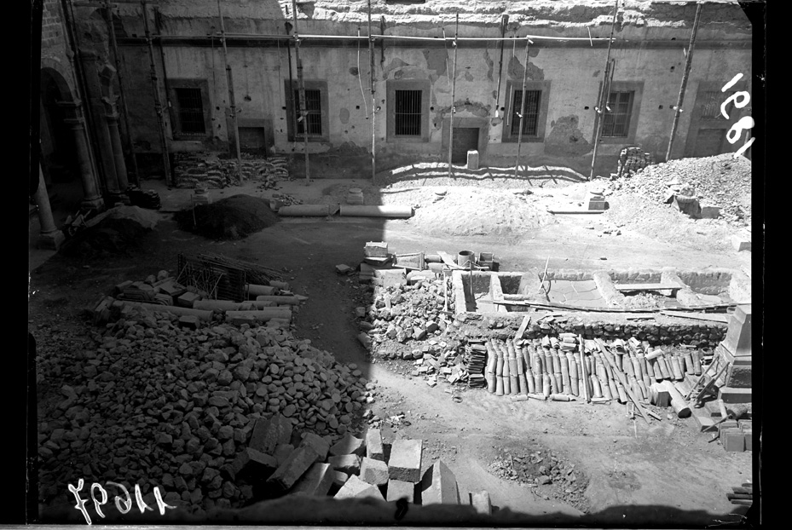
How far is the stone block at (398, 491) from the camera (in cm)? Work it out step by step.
Opposite edges: (386, 491), (414, 491)
Physical size: about 31.4 cm
Apparent size = 414 - 386 = 28 px
Focal length: about 540 px
Depth = focal length * physical size / apparent size = 540 * 31.4 / 28 = 605.6 cm
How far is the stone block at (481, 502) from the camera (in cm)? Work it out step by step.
Opposite edges: (483, 490), (483, 513)
Physical size: about 25.8 cm
Apparent size = 513 - 490 = 23 px
Depth = focal length * physical size / apparent size = 540 * 25.8 / 23 = 605.7 cm
